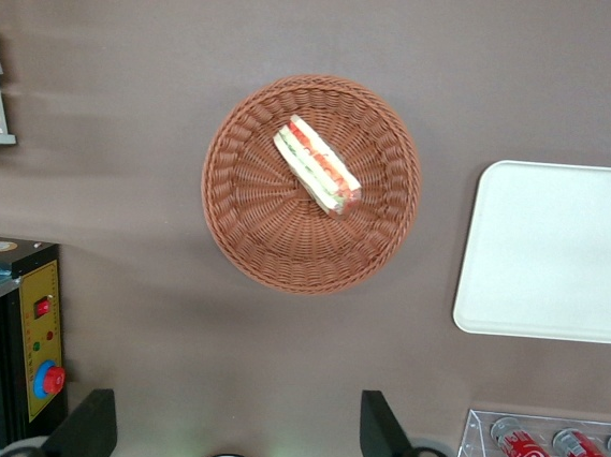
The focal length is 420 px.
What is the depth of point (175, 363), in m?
0.70
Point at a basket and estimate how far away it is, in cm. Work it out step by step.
Position in the image: (273, 231)
Endpoints: (311, 75), (311, 293)
Size in the image = 293 − 75 = 218 px
Physical size ≈ 29.1 cm
Depth = focal length × physical size / size in the image = 420 × 29.1 / 218 = 56.1 cm
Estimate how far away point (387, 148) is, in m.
0.56
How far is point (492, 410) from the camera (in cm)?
70.1
